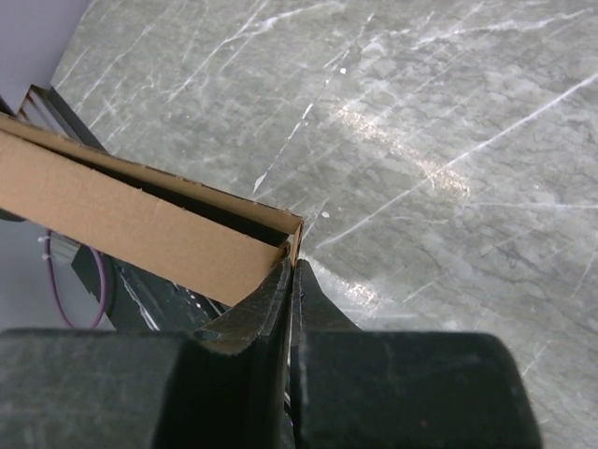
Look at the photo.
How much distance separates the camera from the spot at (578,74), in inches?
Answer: 10.5 in.
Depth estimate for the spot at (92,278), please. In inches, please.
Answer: 19.7 in.
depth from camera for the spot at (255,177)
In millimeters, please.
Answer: 395 mm.
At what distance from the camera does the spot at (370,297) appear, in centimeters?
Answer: 31.8 cm.
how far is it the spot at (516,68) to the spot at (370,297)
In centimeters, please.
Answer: 21.8 cm.
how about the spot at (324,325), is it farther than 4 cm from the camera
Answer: Yes.
